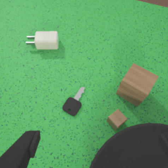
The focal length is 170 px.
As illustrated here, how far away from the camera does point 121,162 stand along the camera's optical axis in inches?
8.14

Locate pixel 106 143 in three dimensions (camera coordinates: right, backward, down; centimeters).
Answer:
(2.4, -18.8, 6.5)

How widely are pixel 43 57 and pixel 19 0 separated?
6.32 inches

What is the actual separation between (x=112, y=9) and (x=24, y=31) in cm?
17.9

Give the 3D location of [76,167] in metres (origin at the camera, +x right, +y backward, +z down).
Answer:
(-0.010, -0.211, 0.104)

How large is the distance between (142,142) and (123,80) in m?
0.08

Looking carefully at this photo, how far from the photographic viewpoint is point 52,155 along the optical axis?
21.6 cm

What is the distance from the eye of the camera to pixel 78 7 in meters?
0.35

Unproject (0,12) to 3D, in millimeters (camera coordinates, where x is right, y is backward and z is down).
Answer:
(-167, -335, -143)

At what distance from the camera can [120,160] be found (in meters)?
0.21

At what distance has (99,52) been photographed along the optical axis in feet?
0.96

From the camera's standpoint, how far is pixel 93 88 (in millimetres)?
262

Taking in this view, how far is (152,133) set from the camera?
0.21 metres

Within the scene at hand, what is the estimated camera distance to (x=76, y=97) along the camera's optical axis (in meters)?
0.25

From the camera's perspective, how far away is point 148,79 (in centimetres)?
22.1

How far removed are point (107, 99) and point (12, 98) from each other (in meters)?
0.14

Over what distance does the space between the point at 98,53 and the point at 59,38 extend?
76mm
